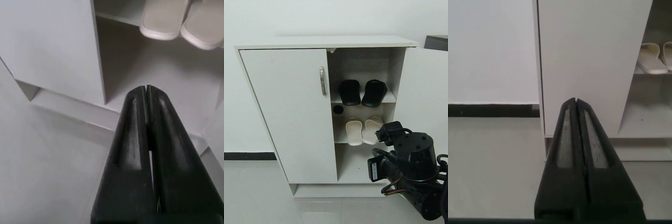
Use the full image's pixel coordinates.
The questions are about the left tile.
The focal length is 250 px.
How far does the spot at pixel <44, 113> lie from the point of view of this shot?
84.8 cm, roughly.
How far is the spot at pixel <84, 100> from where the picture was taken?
Its depth is about 74.8 cm.
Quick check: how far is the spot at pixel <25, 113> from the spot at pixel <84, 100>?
23.9 cm
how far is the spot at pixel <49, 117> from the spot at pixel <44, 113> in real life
Best guess: 2.5 cm.
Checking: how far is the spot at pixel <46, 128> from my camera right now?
The depth is 82.7 cm.
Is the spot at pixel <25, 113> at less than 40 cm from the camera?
No.
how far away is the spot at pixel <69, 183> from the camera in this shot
The depth is 75.9 cm.
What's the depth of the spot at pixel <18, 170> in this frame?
78.9 cm.
